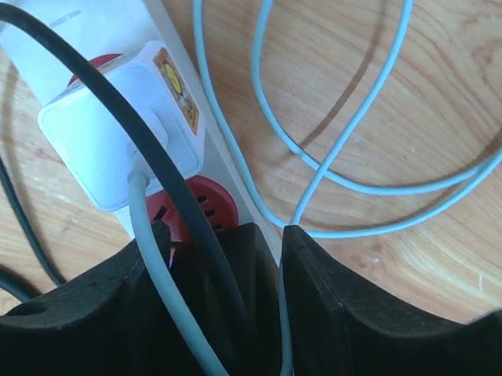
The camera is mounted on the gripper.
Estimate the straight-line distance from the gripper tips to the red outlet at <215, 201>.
0.4 in in a straight line.
